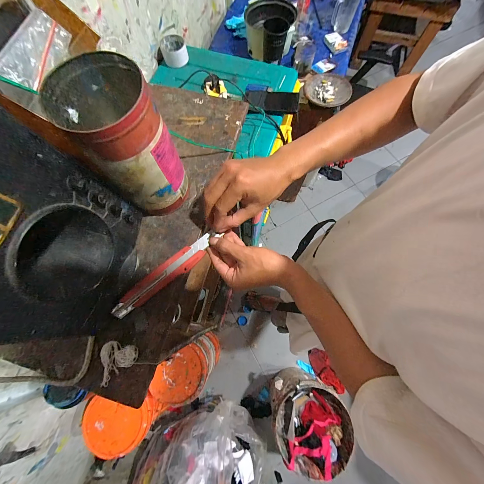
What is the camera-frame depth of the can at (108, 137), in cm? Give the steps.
Edges: (53, 69), (183, 201)
Real span across the line of sight ≈ 23.8 cm
Span in the image = √((183 - 53)² + (201 - 69)²) = 185 px
Focal length ≈ 220 px
Depth = focal length × real span / span in the image = 220 × 23.8 / 185 = 28.3 cm
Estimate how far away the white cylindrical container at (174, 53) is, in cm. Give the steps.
Edges: (174, 34), (174, 68)
Real span across the line of sight ≈ 11.3 cm
Span in the image = 68 - 34 = 34 px
Depth = focal length × real span / span in the image = 220 × 11.3 / 34 = 73.1 cm
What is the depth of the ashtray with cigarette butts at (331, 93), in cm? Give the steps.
Edges: (303, 90), (352, 90)
Real span across the line of sight ≈ 19.1 cm
Span in the image = 352 - 303 = 49 px
Depth = focal length × real span / span in the image = 220 × 19.1 / 49 = 85.8 cm
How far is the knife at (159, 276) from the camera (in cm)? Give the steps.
Edges: (112, 313), (219, 234)
Real span across the line of sight ≈ 19.9 cm
Span in the image = √((219 - 112)² + (313 - 234)²) = 133 px
Depth = focal length × real span / span in the image = 220 × 19.9 / 133 = 32.9 cm
